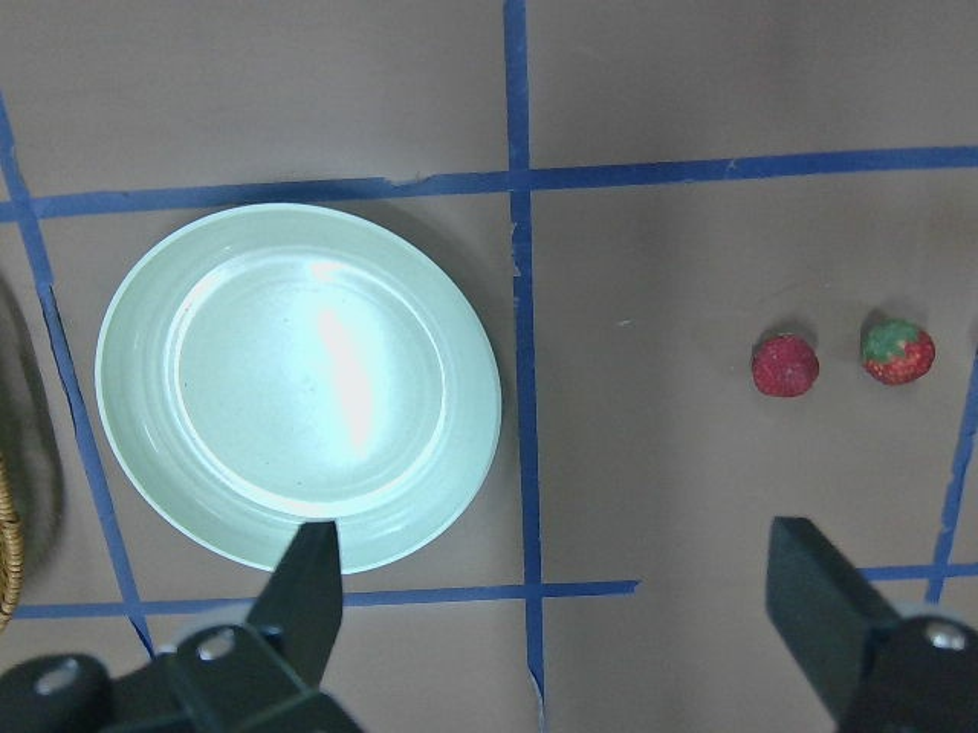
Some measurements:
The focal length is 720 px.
* **sideways alignment to the basket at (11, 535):** left: 0.26m
* **sideways alignment to the plate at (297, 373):** left: 0.12m
* **remaining TCP advance to the basket:** 0.18m
* **the plate distance to camera:** 0.36m
